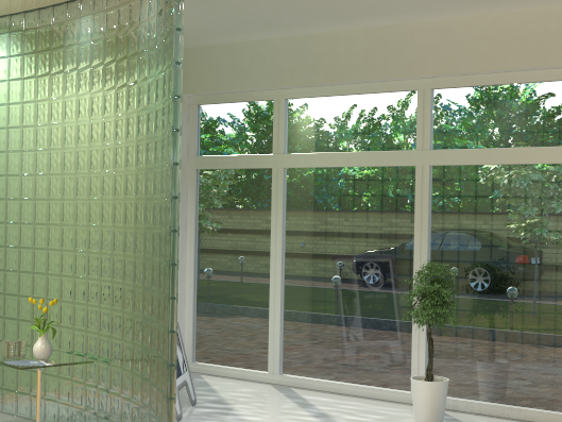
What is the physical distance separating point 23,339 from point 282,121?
3416 millimetres

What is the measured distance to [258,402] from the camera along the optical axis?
8610 millimetres

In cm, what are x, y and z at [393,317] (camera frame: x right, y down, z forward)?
(106, 100, 881)

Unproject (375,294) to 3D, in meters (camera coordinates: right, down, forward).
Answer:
(0.90, 0.80, 8.93)

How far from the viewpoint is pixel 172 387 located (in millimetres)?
5616

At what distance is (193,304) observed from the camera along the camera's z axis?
10.3 m

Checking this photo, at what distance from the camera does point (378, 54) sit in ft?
28.9

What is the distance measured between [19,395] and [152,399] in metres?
2.18

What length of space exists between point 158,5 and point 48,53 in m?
1.81

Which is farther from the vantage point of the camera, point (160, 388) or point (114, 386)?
point (114, 386)

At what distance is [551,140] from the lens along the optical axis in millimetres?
7960

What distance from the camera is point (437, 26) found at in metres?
8.46

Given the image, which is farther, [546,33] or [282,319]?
[282,319]

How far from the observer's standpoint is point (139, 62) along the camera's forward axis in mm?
6501

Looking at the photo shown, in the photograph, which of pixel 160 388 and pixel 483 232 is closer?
pixel 160 388

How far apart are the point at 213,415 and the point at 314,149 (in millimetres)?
2860

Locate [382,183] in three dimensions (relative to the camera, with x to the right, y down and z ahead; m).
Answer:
(0.97, -0.26, 8.91)

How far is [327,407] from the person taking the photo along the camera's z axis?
842cm

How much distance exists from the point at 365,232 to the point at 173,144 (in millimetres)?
3740

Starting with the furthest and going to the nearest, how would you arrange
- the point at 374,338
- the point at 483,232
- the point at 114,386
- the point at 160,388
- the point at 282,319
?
1. the point at 282,319
2. the point at 374,338
3. the point at 483,232
4. the point at 114,386
5. the point at 160,388

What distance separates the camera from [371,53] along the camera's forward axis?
8854 mm

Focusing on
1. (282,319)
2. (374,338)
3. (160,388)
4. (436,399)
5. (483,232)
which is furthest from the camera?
(282,319)

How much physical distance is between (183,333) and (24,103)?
136 inches
